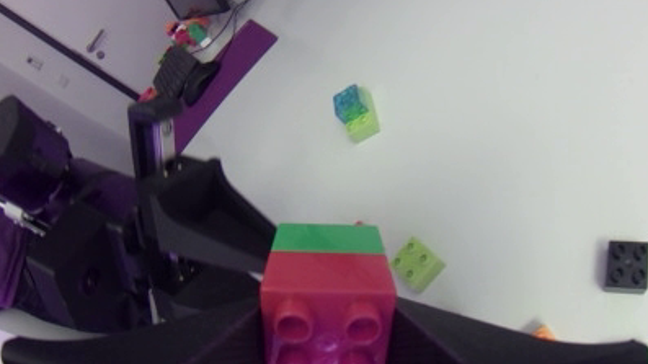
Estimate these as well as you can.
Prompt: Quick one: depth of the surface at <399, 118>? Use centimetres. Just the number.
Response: 38.8

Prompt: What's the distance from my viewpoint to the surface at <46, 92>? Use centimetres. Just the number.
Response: 195.7

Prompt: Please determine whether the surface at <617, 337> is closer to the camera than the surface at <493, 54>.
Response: Yes.

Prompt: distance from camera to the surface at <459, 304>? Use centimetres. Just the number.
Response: 25.7

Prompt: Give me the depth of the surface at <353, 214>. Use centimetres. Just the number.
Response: 36.6

